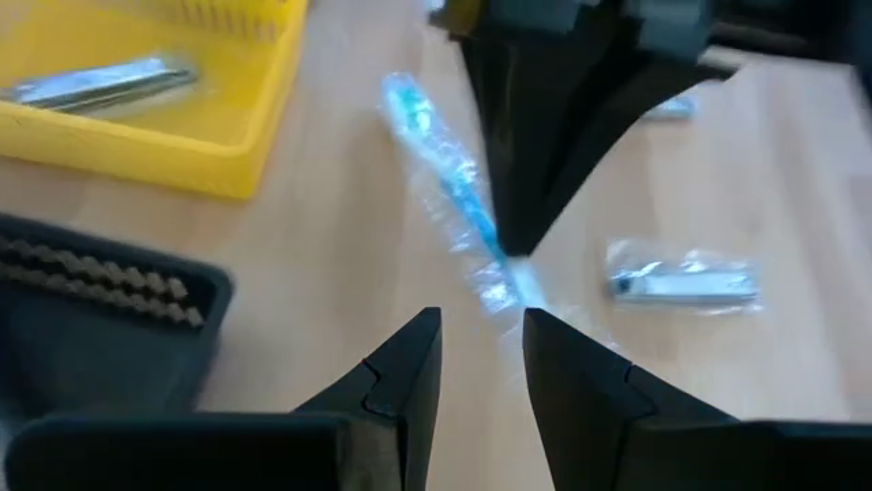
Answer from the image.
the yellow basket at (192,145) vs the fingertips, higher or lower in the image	Higher.
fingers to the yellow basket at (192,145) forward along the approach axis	56 mm.
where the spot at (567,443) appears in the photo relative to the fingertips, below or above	Below.
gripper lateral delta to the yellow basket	Left: 95 mm.
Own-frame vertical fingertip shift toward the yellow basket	Up.
